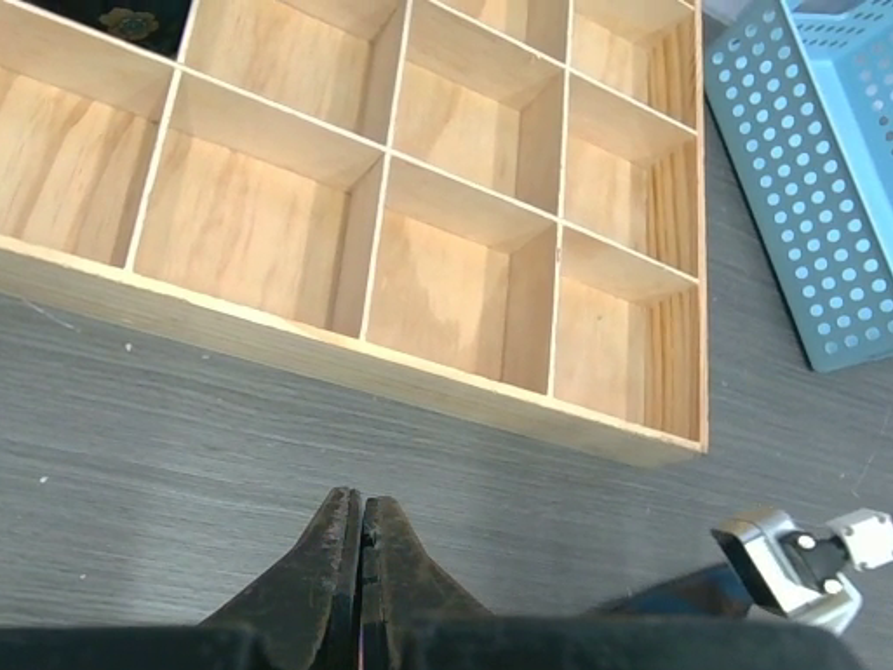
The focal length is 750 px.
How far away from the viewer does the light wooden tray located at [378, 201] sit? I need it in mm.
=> It's roughly 375 mm from the lens.
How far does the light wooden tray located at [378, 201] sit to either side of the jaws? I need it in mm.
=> For the light wooden tray located at [378, 201]: 7 mm to the right.
